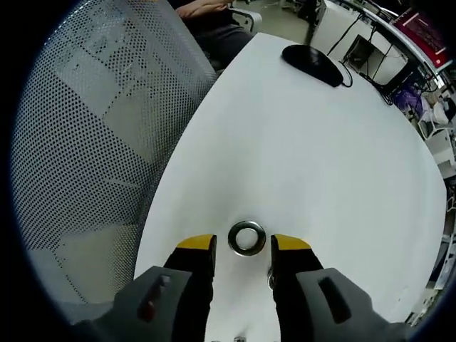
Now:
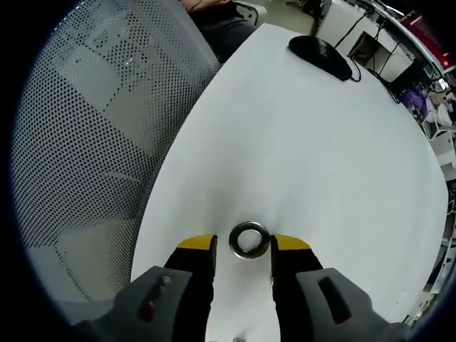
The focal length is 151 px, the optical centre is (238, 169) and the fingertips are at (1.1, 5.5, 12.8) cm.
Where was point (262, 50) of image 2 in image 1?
[257, 60]
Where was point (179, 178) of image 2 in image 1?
[180, 183]
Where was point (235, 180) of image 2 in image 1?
[233, 184]
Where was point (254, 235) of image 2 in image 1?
[251, 233]
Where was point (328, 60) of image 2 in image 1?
[320, 68]
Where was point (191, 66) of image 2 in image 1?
[188, 75]
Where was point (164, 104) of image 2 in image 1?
[163, 111]
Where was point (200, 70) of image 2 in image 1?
[198, 81]
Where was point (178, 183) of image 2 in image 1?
[179, 188]
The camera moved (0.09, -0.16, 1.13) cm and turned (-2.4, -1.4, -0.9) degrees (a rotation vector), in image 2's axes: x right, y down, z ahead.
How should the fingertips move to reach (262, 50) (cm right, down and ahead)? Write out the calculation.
Same point in image 1: (257, 60)
Lens distortion: too large to triangulate
Depth ≈ 17.4 cm
Right of the camera ≈ 3.6 cm
Down from the camera ≈ -18.0 cm
Offset = (right, down, depth) - fingertips = (3.6, -18.0, 17.4) - (1.1, 5.5, 12.8) = (2.5, -23.5, 4.6) cm
Would closing now pinch that exact spot? no
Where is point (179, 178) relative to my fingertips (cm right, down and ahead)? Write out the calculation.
Same point in image 1: (180, 183)
Lens distortion: small
Corrected for the turn = (180, 183) rotated by (2.4, 1.4, 0.9) degrees = (184, 176)
Parallax in x = 184 - 179 = 5 px, too small to triangulate
Depth ≈ 13.6 cm
Right of the camera ≈ -5.6 cm
Down from the camera ≈ 0.8 cm
Offset = (right, down, depth) - fingertips = (-5.6, 0.8, 13.6) - (1.1, 5.5, 12.8) = (-6.7, -4.7, 0.8) cm
Would closing now pinch that exact spot? no
